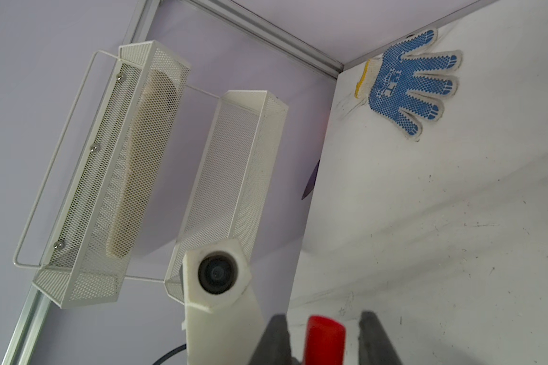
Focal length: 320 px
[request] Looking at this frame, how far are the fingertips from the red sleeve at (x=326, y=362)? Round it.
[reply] 1 cm.
